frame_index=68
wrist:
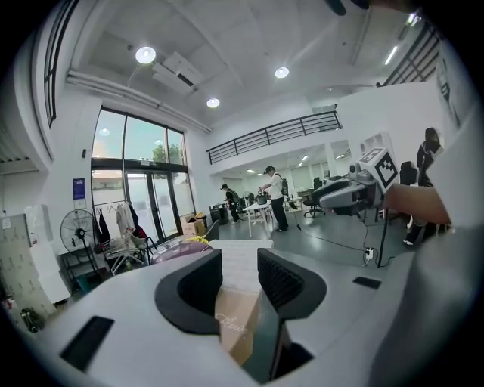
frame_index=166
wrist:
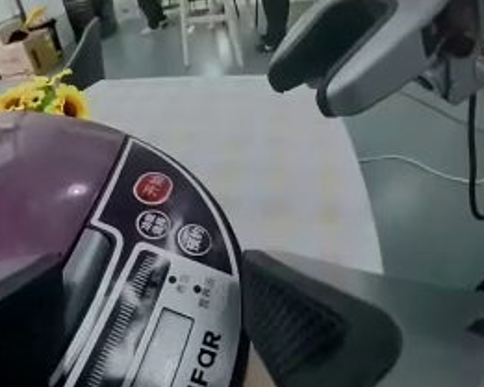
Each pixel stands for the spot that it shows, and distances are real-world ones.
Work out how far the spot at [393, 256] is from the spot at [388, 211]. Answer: Roughly 0.23 meters
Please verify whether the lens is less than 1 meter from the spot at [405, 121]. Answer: No
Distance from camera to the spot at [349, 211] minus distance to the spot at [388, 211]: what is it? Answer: Roughly -0.96 meters
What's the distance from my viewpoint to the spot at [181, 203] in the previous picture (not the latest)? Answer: Roughly 4.27 meters
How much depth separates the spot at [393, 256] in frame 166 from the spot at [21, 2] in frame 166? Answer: Roughly 1.35 meters
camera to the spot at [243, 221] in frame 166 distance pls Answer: Roughly 0.39 meters
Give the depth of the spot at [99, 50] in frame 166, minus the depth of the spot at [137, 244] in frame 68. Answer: -0.74 meters
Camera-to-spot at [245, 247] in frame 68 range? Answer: Roughly 0.88 meters
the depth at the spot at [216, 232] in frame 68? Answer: Roughly 1.72 meters
